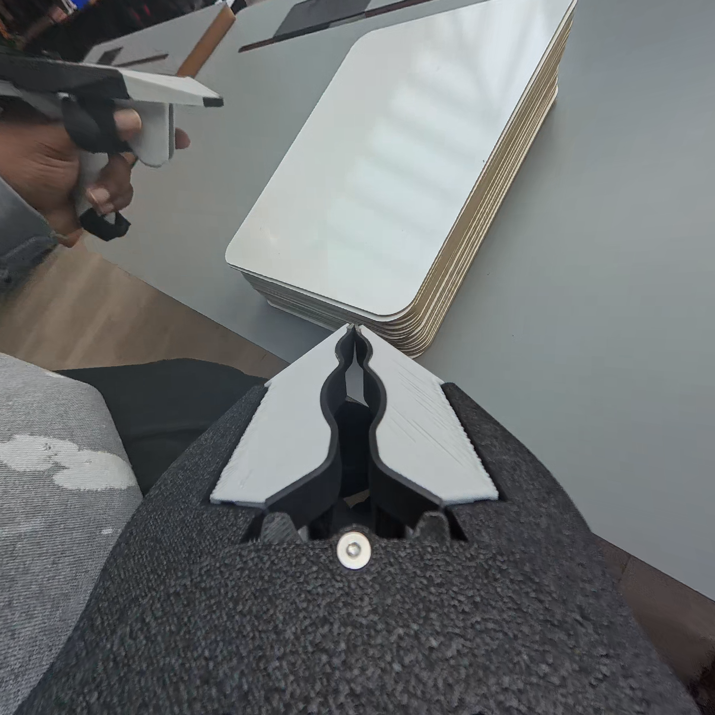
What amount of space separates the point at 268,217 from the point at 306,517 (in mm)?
312

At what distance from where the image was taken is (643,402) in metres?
0.199

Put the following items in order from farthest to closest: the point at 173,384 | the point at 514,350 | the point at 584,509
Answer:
the point at 173,384, the point at 514,350, the point at 584,509

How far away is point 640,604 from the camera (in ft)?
2.140

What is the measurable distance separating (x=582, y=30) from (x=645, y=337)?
35.2 cm

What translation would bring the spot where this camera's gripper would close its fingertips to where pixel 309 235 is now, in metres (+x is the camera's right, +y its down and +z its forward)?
(-0.044, -0.098, 0.123)

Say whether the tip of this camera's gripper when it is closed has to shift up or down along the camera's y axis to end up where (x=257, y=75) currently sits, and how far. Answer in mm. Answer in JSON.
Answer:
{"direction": "up", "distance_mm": 573}

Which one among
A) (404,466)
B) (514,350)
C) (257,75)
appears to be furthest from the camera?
(257,75)

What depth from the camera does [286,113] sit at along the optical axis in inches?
20.67

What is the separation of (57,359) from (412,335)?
2977 millimetres

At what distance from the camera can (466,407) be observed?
88 mm

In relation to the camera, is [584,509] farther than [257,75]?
No

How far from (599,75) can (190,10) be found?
17.874 feet

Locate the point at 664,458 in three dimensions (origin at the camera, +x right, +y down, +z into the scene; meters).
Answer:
(0.191, 0.063, 0.186)

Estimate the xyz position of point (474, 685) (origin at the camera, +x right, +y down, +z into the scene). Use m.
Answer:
(0.015, 0.042, 0.038)

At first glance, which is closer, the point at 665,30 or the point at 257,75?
the point at 665,30

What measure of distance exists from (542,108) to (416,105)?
0.119m

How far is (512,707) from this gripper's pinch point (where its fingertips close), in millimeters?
131

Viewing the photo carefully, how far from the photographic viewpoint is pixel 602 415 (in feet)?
0.675

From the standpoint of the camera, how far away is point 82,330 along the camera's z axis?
7.131ft

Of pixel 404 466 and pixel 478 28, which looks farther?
pixel 478 28

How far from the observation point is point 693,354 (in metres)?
0.197

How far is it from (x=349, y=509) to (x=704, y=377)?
0.939ft

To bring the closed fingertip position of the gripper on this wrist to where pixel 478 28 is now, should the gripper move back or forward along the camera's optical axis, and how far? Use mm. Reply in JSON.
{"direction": "forward", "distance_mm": 120}

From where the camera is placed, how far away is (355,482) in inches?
11.03

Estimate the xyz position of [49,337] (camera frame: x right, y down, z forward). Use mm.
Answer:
(-2438, -161, 2373)

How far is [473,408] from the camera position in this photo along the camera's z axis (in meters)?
0.087
